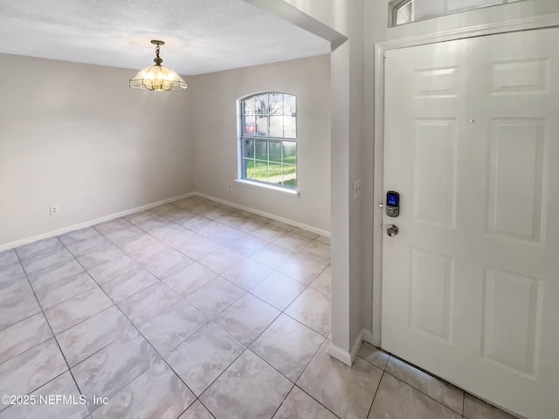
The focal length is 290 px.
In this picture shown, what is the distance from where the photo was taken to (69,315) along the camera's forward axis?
2.49 m

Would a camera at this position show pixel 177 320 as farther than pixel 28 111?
No

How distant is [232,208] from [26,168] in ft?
9.66

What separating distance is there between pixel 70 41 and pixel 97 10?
45.5 inches

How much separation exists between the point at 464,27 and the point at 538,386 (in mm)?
1802

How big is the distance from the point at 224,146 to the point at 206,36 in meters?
2.52

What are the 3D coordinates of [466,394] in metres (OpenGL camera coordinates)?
(1.08, -1.07, -1.70)

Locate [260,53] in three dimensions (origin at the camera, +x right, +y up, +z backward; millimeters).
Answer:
(-232, 1922, -3623)

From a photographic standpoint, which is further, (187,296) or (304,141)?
(304,141)

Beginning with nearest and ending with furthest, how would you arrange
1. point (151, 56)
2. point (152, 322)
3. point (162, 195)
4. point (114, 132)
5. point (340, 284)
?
1. point (340, 284)
2. point (152, 322)
3. point (151, 56)
4. point (114, 132)
5. point (162, 195)

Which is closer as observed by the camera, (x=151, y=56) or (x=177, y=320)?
(x=177, y=320)

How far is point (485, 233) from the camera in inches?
59.0

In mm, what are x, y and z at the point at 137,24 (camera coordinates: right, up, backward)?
(-1200, 1569, -2484)

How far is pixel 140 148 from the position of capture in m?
5.05

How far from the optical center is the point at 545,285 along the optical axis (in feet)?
4.52

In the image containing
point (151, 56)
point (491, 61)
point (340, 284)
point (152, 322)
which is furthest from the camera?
point (151, 56)

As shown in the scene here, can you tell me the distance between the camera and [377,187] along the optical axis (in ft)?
6.02

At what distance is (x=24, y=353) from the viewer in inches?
81.6

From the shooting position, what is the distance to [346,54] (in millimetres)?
1582

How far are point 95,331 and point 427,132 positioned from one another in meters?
2.72

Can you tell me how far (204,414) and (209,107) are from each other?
16.0ft

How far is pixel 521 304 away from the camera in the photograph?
4.77 feet

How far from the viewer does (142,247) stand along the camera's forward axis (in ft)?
12.5
